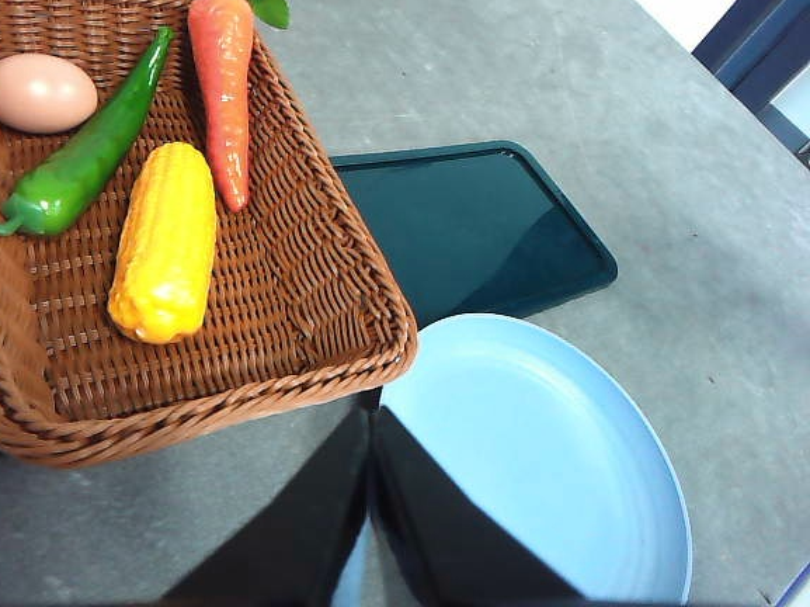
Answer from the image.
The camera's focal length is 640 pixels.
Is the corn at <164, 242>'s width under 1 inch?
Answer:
No.
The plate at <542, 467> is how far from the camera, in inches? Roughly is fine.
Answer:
Its depth is about 15 inches.
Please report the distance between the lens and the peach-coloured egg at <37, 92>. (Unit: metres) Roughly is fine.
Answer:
Close to 0.35 metres.
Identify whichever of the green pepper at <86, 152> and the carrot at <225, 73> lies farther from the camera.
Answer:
Looks like the carrot.
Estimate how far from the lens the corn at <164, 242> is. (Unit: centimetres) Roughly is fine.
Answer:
It's roughly 31 centimetres from the lens.
